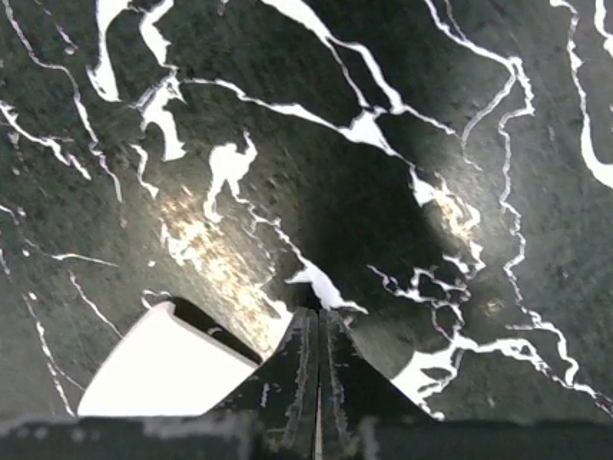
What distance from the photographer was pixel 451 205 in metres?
0.137

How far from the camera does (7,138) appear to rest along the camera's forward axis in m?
0.141

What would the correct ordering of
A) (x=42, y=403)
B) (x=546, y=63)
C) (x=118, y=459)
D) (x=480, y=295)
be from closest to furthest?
1. (x=118, y=459)
2. (x=546, y=63)
3. (x=480, y=295)
4. (x=42, y=403)

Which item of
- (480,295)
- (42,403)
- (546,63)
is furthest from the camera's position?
(42,403)

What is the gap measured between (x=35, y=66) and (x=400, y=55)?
8.5 centimetres

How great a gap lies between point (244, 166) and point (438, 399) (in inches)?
3.34

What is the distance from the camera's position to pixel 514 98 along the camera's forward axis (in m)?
0.127

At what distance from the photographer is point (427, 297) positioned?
0.146 m

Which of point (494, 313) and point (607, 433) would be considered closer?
point (607, 433)

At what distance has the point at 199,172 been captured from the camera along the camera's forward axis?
5.51 inches

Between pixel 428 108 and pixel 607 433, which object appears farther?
pixel 428 108

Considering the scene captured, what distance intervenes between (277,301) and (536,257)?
68mm

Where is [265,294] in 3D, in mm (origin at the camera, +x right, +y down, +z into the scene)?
(-11, 17, 150)

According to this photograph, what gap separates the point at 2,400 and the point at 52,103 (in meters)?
0.094

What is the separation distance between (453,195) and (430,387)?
5.6 cm

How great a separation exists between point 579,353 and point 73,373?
144mm

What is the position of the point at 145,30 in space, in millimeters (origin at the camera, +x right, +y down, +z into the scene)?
(-36, -45, 130)

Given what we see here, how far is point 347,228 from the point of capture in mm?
142

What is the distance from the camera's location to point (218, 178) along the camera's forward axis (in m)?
0.140

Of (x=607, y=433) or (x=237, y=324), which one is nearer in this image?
(x=607, y=433)

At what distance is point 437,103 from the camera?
0.129 metres

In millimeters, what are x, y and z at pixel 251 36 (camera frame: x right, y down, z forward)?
(-12, -43, 128)

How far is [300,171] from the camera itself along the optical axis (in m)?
0.138
